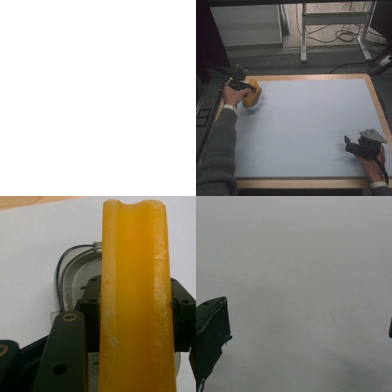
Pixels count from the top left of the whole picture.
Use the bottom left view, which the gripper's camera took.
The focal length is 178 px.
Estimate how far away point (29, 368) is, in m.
0.06
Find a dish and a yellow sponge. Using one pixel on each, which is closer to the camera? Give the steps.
Dish: at (75, 278), depth ~ 15.8 cm
Yellow sponge: at (135, 278), depth ~ 8.3 cm
Compare the depths: 8.3 < 15.8
Closer to the camera: yellow sponge
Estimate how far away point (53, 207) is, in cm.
19.7
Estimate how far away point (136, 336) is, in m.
0.08
